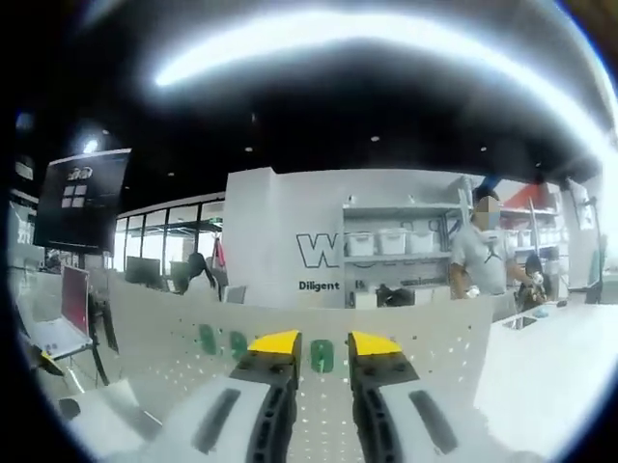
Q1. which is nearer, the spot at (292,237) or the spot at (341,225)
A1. the spot at (341,225)

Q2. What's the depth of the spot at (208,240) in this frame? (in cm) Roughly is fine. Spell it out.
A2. three hundred fifty-five centimetres

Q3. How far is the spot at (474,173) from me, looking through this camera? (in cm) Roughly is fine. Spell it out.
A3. two hundred sixty-four centimetres

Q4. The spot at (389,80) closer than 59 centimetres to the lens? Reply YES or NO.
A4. NO

